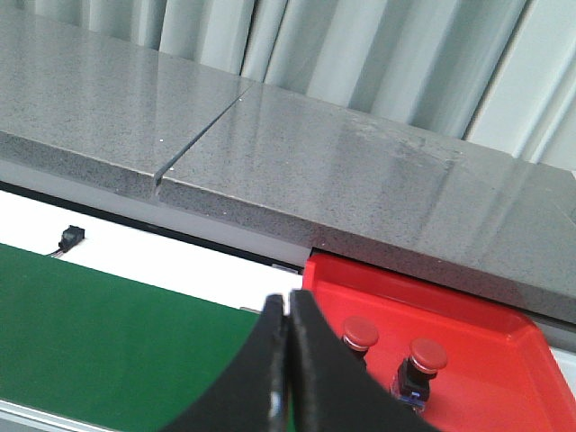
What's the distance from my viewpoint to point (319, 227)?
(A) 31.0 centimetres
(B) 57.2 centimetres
(B) 57.2 centimetres
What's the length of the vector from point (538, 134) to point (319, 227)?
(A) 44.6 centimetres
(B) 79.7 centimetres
(B) 79.7 centimetres
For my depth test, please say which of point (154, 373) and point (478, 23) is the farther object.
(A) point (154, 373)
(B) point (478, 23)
(B) point (478, 23)
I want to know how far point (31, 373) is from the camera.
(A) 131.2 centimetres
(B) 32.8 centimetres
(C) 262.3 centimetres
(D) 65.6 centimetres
(B) 32.8 centimetres
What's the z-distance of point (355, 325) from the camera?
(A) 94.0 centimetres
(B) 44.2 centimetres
(B) 44.2 centimetres
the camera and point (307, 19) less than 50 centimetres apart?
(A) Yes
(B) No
(B) No
